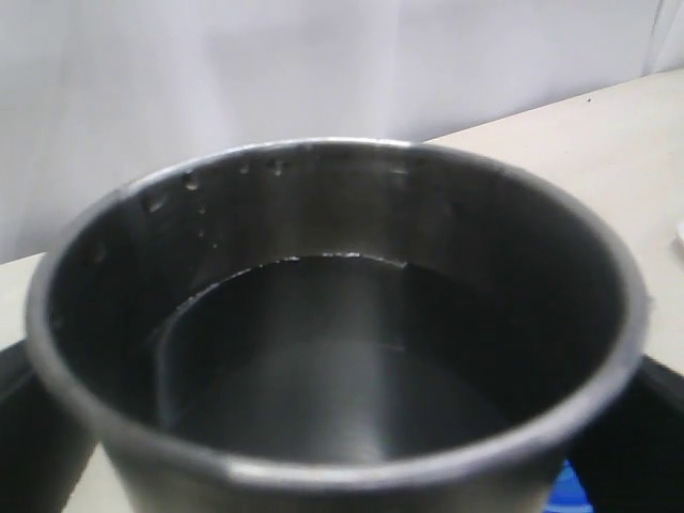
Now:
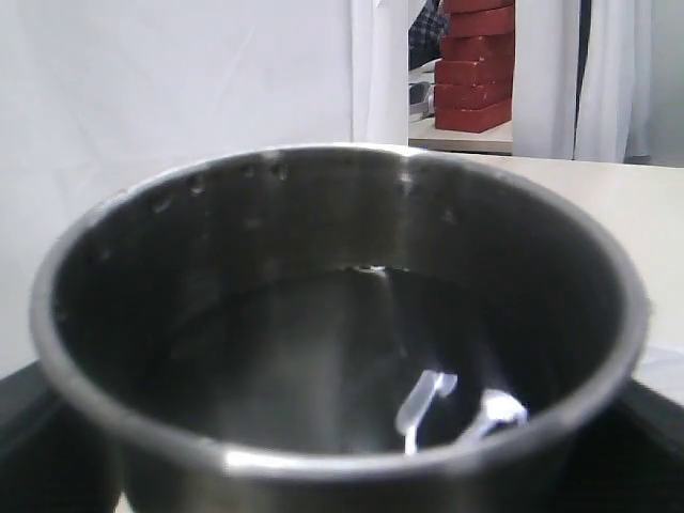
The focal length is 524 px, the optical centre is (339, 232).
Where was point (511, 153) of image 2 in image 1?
out of view
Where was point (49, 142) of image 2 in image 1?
out of view
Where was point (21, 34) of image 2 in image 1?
out of view
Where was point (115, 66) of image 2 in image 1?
out of view
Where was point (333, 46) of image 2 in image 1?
out of view
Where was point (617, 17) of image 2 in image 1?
out of view
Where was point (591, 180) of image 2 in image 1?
out of view
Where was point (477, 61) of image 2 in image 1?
out of view
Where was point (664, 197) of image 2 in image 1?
out of view
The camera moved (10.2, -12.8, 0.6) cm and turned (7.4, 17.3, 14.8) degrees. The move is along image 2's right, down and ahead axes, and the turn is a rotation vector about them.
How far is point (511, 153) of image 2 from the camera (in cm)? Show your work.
In image 1: out of view, so can't triangulate
Depth ≈ 103.4 cm
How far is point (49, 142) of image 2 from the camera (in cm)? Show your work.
In image 1: out of view, so can't triangulate
Depth ≈ 43.7 cm
